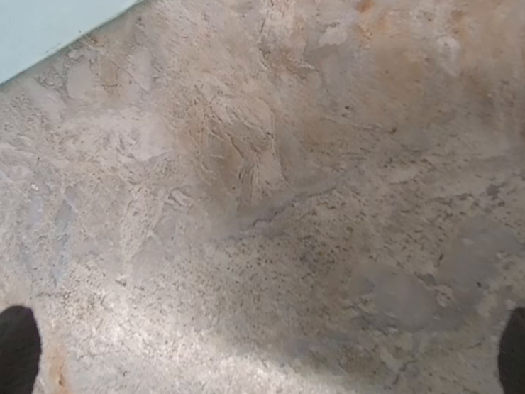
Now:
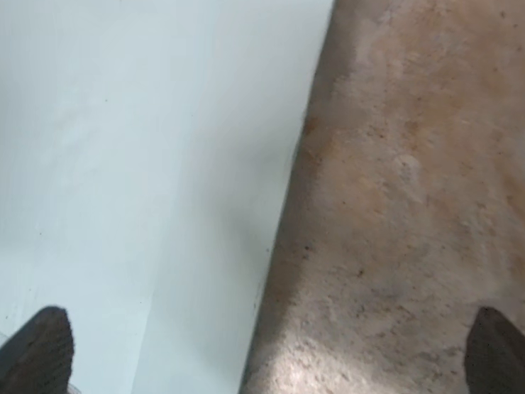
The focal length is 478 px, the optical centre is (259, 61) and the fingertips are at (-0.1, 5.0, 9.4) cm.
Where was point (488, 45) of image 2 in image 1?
out of view
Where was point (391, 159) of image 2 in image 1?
[435, 39]
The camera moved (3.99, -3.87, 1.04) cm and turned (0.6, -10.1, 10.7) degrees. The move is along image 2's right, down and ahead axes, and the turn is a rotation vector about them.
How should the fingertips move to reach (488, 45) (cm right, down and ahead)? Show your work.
Same point in image 1: out of view, so can't triangulate
Estimated depth ≈ 11.0 cm
Right of the camera = (x - centre x) × depth / focal length = (488 - 259) × 11.0 / 478 = 5.3 cm
Down from the camera = (y - centre y) × depth / focal length = (45 - 61) × 11.0 / 478 = -0.4 cm
Offset = (right, down, depth) - fingertips = (5.3, -0.4, 11.0) - (-0.1, 5.0, 9.4) = (5.4, -5.4, 1.6) cm
Between the fingers? no
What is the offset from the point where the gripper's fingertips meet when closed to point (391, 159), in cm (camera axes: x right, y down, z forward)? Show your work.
Same point in image 1: (435, 39)
Lens distortion: small
With the camera's turn undone = (435, 39) rotated by (-0.6, 10.1, -10.7) degrees = (530, -1)
Disparity in y = -1 - 159 = -160 px
Pixels from centre = -1 - 61 = -62 px
Depth = (focal length × move down - pixels from centre × move ahead) / disparity = (478 × (-3.87) - (-62) × 1.04) / (-160) = (-1849.86 - (-64.48)) / (-160) = -1785.38 / (-160) = 11.2 cm
Right of the camera ≈ 3.1 cm
Down from the camera ≈ 2.1 cm
Offset = (right, down, depth) - fingertips = (3.1, 2.1, 11.2) - (-0.1, 5.0, 9.4) = (3.2, -2.9, 1.8) cm
Between the fingers? no
